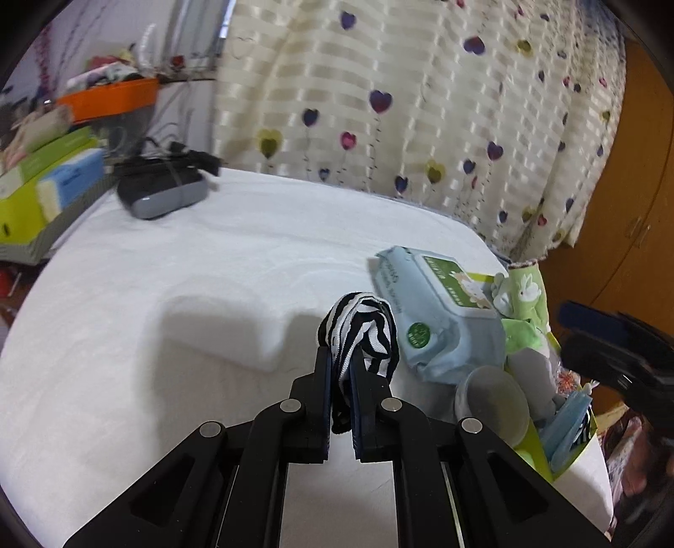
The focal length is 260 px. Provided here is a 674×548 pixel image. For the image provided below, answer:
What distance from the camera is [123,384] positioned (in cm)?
13.7

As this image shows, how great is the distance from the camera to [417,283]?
0.757 ft

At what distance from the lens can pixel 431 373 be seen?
18.6 centimetres

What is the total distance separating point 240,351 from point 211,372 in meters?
0.030

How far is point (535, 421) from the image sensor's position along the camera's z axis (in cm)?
16.8

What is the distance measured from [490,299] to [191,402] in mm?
386

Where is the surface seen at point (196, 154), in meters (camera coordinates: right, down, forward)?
(-0.211, -0.200, 0.314)

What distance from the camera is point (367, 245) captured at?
35.6 centimetres

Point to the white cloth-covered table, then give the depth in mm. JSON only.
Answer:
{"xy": [169, 321], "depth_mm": 191}

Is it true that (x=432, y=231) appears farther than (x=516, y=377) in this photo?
Yes

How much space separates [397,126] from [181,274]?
59.2 cm

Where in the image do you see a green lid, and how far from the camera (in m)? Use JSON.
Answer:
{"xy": [458, 282], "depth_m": 0.227}

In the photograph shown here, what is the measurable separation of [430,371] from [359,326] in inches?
3.99

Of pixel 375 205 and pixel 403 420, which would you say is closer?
pixel 403 420

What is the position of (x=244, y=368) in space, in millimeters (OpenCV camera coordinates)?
(-71, 63, 185)

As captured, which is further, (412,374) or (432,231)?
(432,231)

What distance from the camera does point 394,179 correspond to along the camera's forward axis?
2.092 feet

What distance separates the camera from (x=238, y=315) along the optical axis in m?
0.218

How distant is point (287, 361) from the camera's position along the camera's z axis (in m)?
0.200
